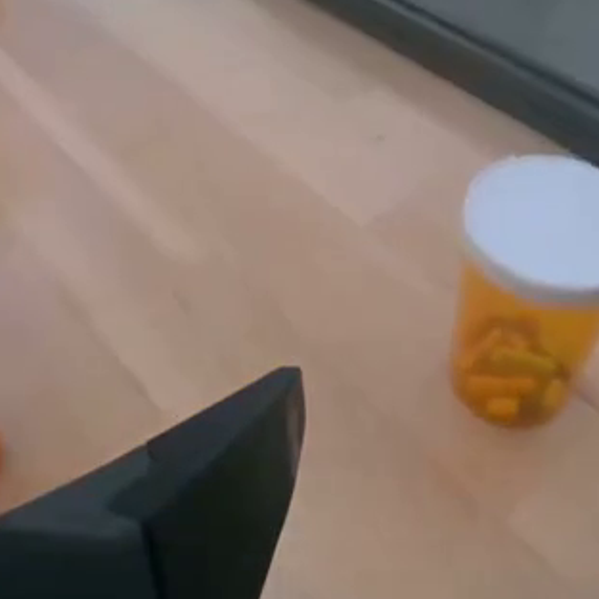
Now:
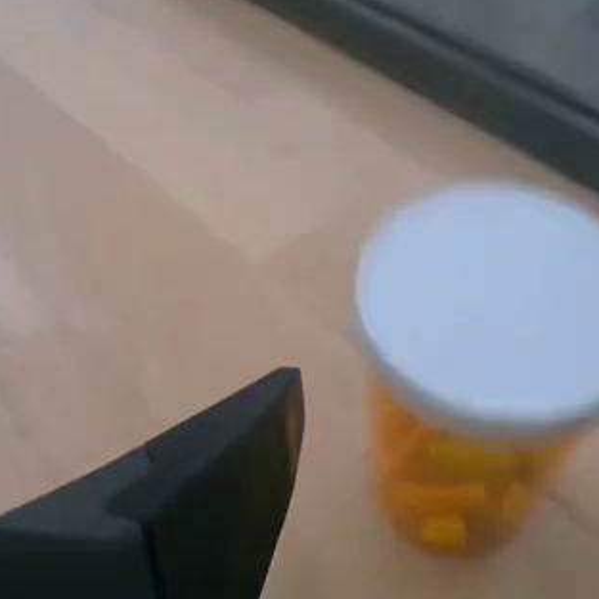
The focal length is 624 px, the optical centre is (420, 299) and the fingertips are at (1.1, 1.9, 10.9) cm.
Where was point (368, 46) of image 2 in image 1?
[440, 59]
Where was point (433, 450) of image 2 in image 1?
[495, 357]
